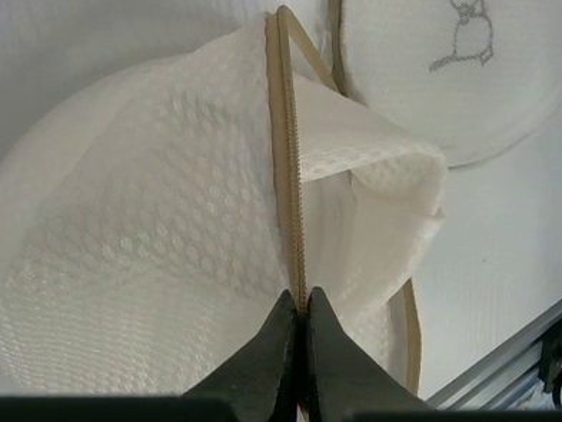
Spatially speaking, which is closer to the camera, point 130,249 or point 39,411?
point 39,411

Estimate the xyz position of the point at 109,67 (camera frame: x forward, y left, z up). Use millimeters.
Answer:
(194, 58, 48)

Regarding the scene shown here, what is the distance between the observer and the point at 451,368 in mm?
396

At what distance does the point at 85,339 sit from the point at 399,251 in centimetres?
11.4

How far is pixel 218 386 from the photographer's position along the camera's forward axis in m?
0.084

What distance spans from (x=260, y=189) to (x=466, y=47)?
0.645ft

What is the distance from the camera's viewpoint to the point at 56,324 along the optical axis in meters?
0.179

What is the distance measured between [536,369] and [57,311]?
442 millimetres

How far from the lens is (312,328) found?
0.369ft

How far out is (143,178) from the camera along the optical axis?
0.156 m

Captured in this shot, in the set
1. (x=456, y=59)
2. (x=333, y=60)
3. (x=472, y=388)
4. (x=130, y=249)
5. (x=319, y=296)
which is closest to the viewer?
(x=319, y=296)

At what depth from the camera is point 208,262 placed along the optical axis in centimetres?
15.7

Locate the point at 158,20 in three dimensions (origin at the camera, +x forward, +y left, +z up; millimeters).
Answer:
(199, 43, 66)

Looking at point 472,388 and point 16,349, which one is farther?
point 472,388

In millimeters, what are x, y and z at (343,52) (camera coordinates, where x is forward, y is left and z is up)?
(249, -28, 70)

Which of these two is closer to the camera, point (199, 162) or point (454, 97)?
point (199, 162)

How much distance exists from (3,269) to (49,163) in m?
0.034

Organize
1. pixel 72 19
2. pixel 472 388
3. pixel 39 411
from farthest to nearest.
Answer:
pixel 472 388 → pixel 72 19 → pixel 39 411

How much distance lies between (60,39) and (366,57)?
0.438 ft

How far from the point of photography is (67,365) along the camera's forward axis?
0.633ft

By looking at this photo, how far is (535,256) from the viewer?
417 millimetres

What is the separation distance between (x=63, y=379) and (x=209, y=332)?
0.068 meters

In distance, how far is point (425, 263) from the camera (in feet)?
1.101
